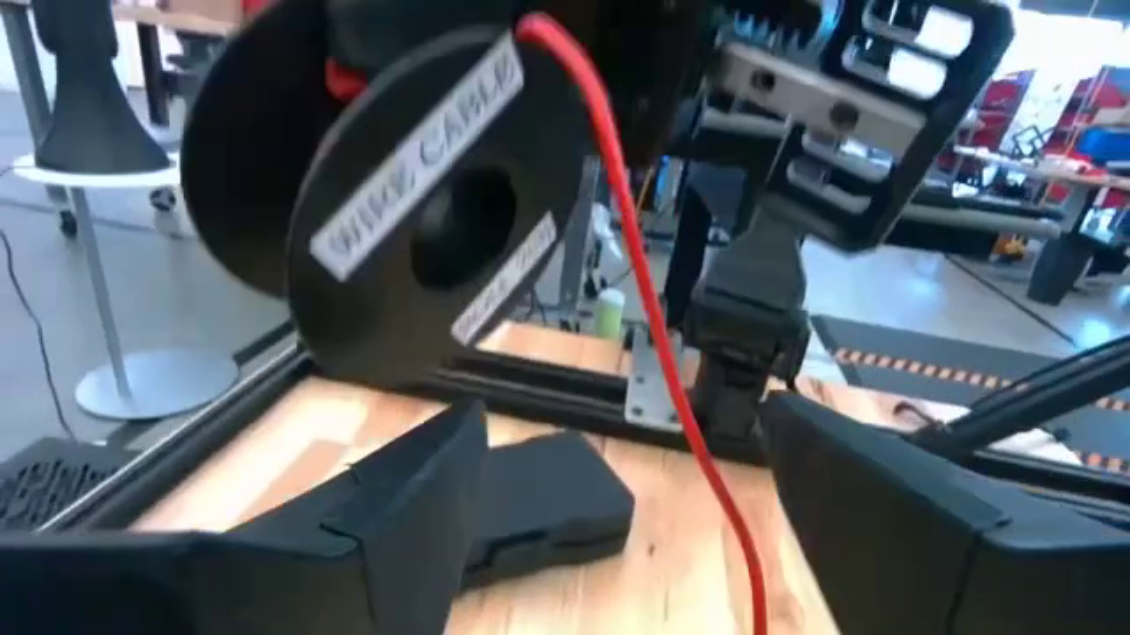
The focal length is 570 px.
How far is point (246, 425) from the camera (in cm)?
42.6
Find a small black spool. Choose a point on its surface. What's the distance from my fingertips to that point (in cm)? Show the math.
Where the fingertips would meet: pixel (622, 422), depth ~ 11.0 cm
Small black spool: pixel (375, 318), depth ~ 9.7 cm
Ahead = object depth - fingertip depth = 9.7 - 11.0 = -1.3 cm
Right of the fingertips ~ -4.3 cm
Down from the fingertips ~ -2.0 cm
Distance = sqrt(ahead**2 + right**2 + down**2) = sqrt((-1.3)**2 + (-4.3)**2 + (-2.0)**2) = 4.9 cm
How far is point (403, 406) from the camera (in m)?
0.478
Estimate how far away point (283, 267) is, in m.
0.106
